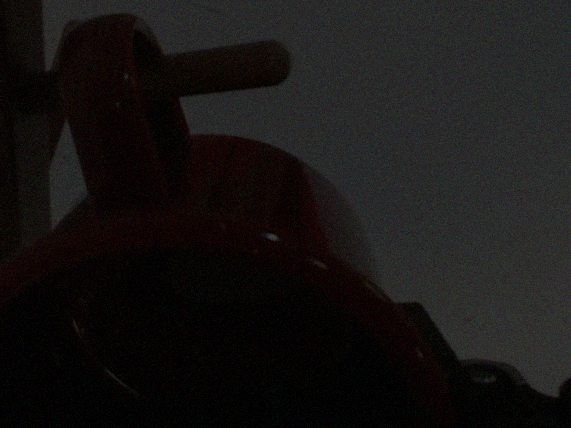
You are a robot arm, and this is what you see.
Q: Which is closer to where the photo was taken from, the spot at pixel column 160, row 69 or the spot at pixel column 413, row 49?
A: The spot at pixel column 160, row 69.
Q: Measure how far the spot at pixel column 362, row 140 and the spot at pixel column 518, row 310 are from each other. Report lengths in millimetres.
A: 143 mm.
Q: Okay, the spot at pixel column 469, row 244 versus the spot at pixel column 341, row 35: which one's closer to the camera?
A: The spot at pixel column 469, row 244.
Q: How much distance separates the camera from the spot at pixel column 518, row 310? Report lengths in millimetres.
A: 512 mm.
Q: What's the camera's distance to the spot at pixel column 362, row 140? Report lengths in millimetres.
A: 566 mm.
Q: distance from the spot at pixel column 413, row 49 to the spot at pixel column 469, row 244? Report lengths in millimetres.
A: 162 mm.
